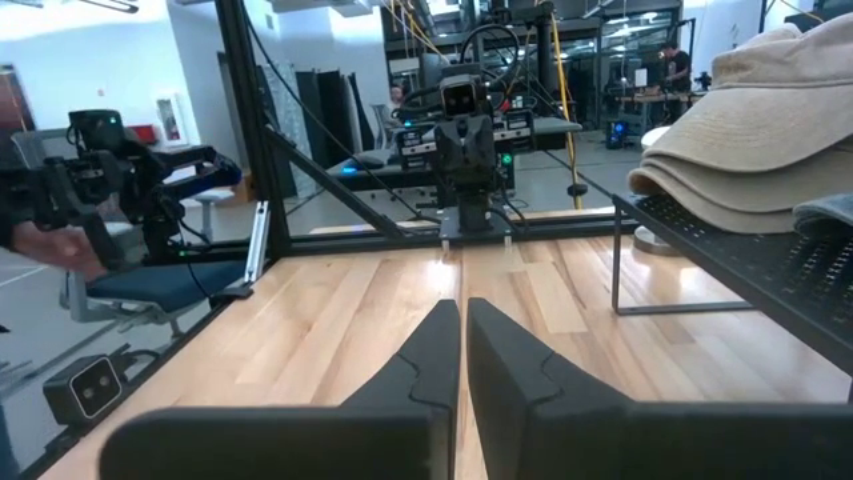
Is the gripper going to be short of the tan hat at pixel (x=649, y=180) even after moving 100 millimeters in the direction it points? Yes
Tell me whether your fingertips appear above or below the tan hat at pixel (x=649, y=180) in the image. Below
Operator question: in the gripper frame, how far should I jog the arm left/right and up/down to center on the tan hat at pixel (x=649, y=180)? Right: 193 millimeters / down: 27 millimeters
